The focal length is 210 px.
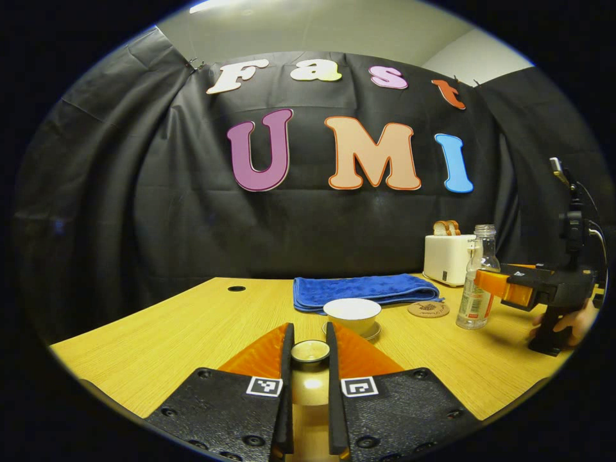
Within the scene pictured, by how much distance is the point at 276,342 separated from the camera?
108 millimetres

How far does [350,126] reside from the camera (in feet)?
2.149

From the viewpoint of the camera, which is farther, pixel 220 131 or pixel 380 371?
pixel 220 131

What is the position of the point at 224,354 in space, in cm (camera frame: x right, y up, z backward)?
(-11.4, -18.9, -21.4)

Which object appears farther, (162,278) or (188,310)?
(162,278)

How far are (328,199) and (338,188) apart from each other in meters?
0.051

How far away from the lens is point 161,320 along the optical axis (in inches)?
11.08

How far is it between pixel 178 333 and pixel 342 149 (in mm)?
733

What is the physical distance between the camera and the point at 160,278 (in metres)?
0.572

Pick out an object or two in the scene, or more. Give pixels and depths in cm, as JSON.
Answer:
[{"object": "lidless teacup", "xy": [352, 312], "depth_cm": 26.7}, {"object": "small teacup lid", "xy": [309, 352], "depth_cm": 9.6}, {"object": "bottle", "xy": [474, 307], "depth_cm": 21.6}, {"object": "folded blue towel", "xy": [365, 289], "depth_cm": 43.0}, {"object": "round coaster", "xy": [427, 309], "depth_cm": 33.2}]

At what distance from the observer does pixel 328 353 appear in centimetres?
9.4

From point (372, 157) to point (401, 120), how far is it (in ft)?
0.870

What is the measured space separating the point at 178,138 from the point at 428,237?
103.7 cm

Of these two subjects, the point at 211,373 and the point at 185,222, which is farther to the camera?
the point at 185,222

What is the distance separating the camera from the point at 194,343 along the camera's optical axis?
0.228m

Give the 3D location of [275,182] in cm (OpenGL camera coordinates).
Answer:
(-10.7, 18.2, -65.6)

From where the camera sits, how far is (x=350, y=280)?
1.695ft

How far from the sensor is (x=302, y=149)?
65.9 centimetres
